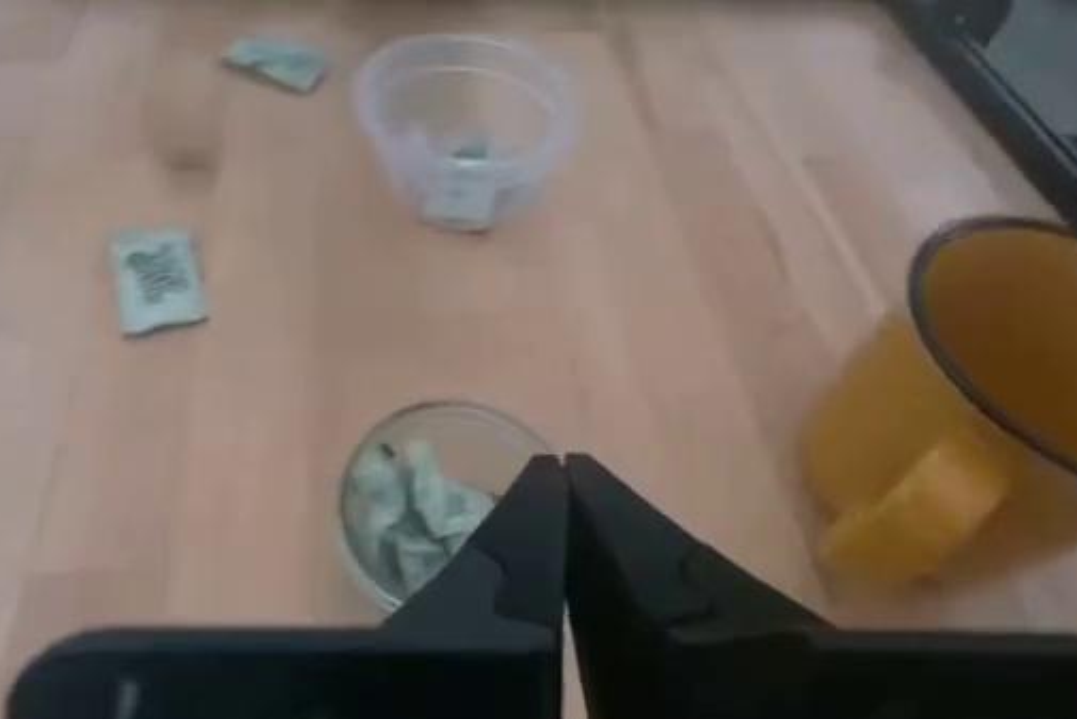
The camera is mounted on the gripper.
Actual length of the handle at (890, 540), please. 5.8 centimeters.
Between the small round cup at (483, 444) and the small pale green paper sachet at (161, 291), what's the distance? 16.8 centimeters.
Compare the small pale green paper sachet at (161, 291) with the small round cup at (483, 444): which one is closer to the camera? The small round cup.
